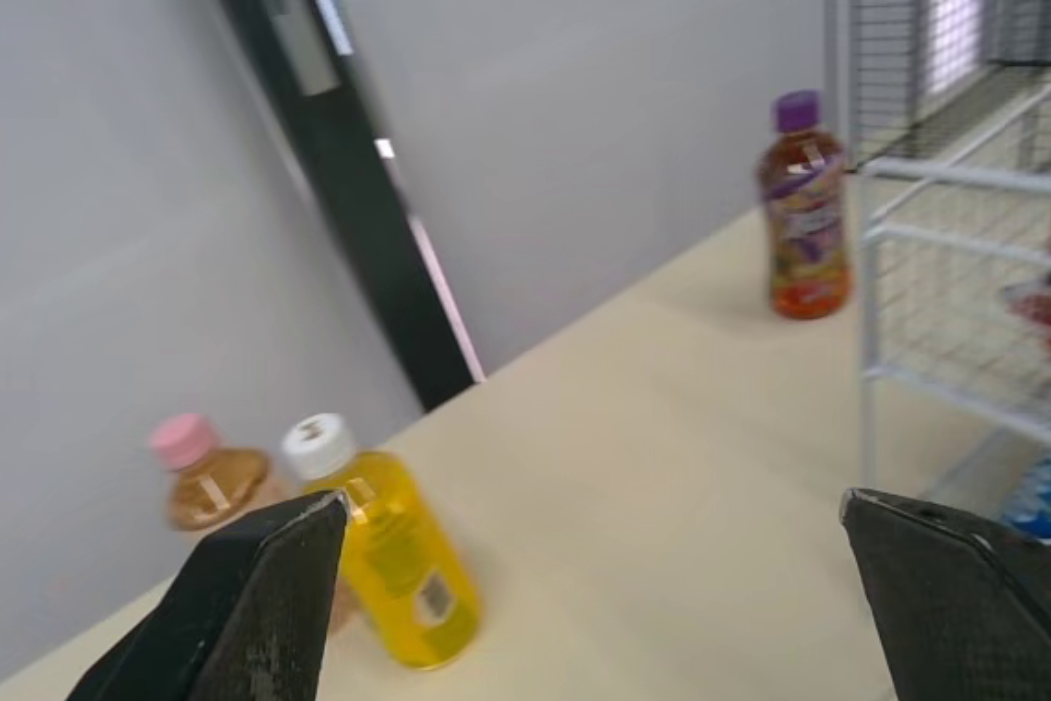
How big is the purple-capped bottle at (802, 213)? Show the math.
True size ≈ 15.8 cm
Opposite edges: (795, 93), (809, 319)
Size in the image = √((809 − 795)² + (319 − 93)²) = 226 px
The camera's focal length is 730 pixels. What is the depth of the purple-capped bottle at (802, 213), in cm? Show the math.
Depth = focal length × true size ÷ size in the image = 730 × 15.8 ÷ 226 = 51.0 cm
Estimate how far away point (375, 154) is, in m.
0.633
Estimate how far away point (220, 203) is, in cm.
60.1
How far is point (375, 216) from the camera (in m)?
0.660
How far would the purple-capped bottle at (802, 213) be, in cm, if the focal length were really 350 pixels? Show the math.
Depth = focal length × true size ÷ size in the image = 350 × 15.8 ÷ 226 = 24.5 cm
